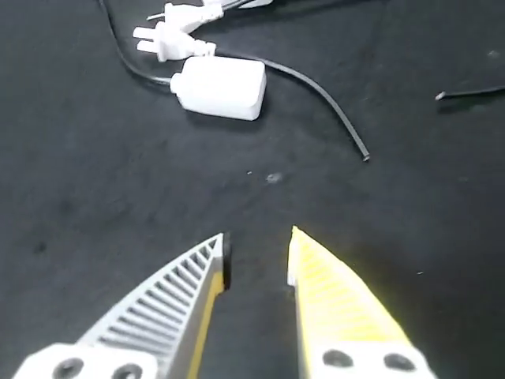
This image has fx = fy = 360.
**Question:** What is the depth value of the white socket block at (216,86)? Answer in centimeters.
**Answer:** 21

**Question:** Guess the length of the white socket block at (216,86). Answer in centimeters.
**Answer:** 6

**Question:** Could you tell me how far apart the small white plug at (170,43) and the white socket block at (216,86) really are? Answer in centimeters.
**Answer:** 5

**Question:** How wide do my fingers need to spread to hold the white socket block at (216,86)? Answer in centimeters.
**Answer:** 3

